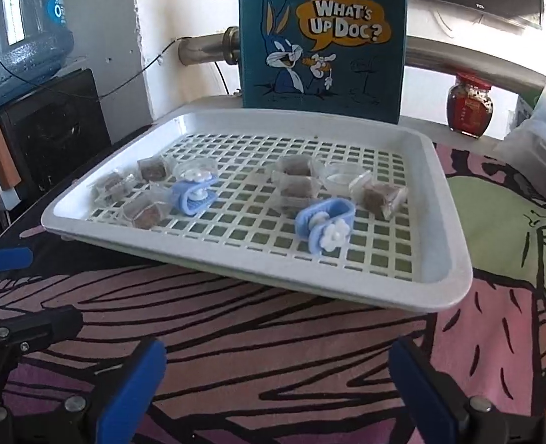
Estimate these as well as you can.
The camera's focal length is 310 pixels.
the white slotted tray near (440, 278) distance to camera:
5.7 inches
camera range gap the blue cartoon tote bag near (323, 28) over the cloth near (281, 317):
9.0 inches
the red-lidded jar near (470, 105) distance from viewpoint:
15.5 inches
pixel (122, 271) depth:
7.9 inches
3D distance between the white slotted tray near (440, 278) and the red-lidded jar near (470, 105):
15.9 inches
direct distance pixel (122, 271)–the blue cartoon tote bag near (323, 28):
16.7 inches
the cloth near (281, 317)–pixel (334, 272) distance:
1.8 inches
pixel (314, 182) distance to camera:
8.9 inches
